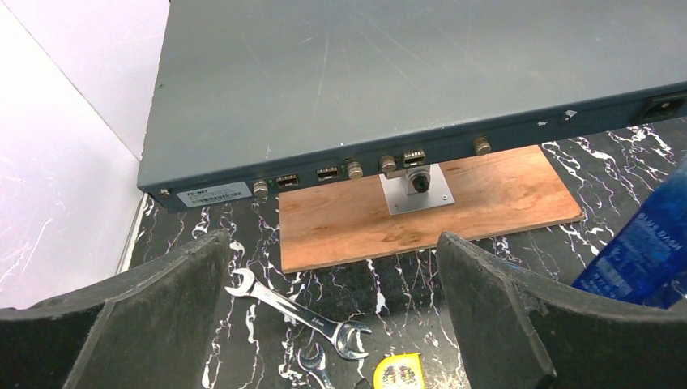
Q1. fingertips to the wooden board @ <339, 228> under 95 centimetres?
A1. Yes.

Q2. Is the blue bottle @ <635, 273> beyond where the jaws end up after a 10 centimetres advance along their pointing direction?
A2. No.

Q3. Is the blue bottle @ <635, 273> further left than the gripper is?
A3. No.

